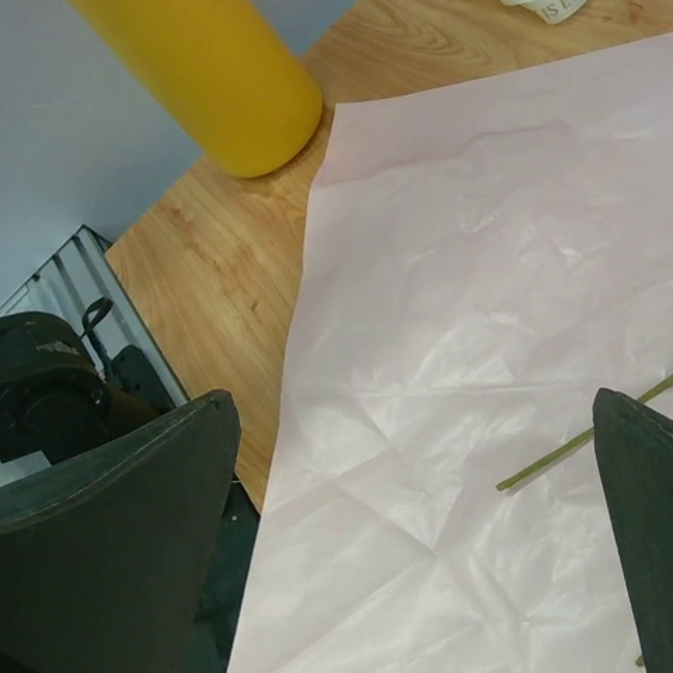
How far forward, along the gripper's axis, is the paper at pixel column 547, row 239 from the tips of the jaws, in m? Around 0.227 meters
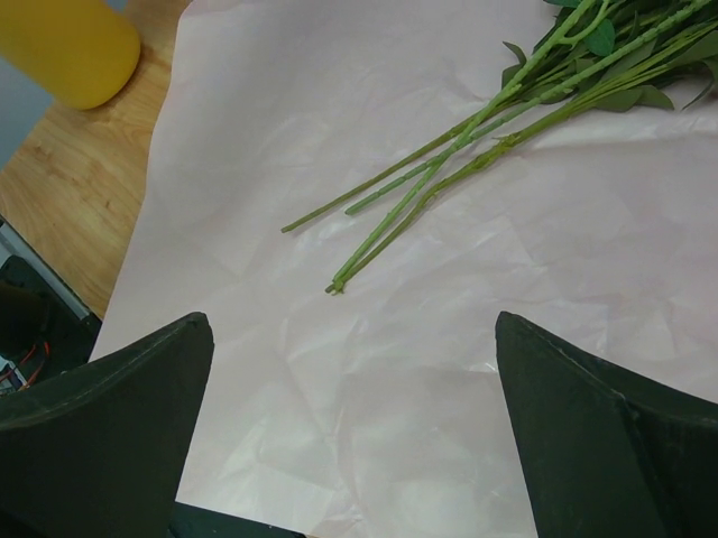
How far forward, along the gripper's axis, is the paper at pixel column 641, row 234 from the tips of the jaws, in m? Around 0.117 meters
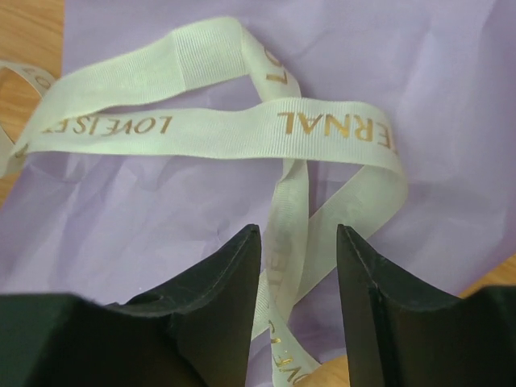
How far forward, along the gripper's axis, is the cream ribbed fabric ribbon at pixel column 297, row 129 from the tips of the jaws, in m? Around 0.038 meters
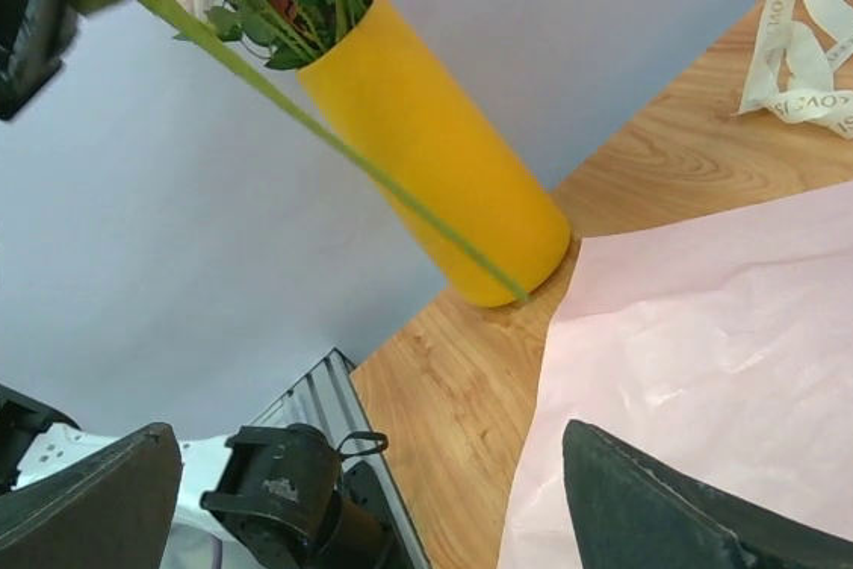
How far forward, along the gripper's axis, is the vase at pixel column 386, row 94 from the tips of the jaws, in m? Around 0.382 meters
